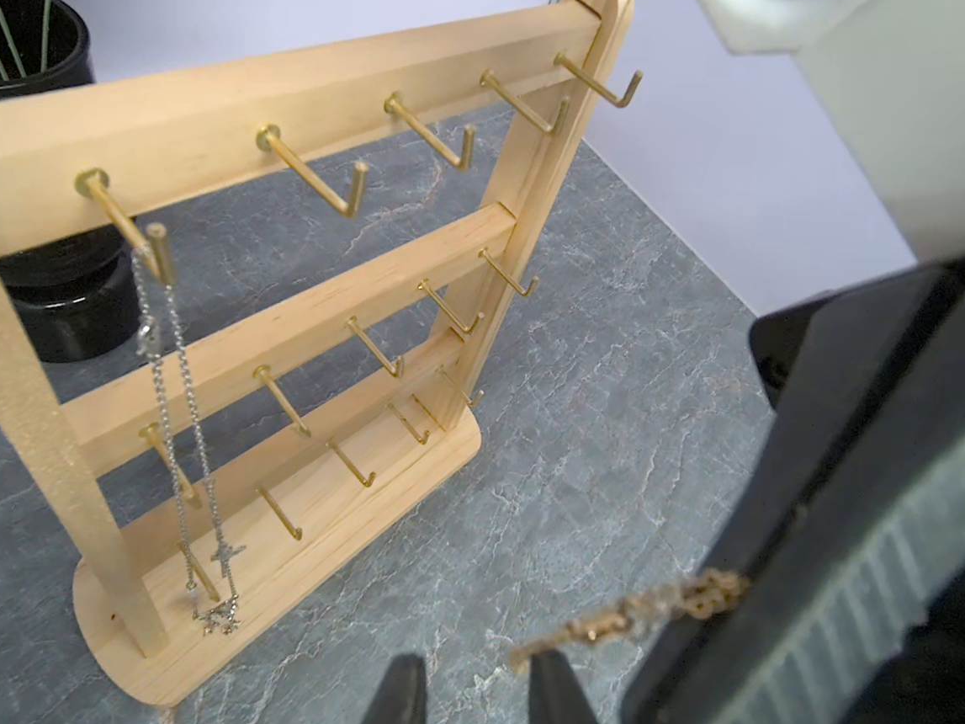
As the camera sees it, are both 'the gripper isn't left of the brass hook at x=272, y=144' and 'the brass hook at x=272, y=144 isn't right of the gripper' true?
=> Yes
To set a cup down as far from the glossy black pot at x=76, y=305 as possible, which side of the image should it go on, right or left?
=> Right
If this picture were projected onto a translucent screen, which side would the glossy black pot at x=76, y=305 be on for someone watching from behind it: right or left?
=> Right
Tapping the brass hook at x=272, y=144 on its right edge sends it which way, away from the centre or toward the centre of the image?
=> Away from the centre
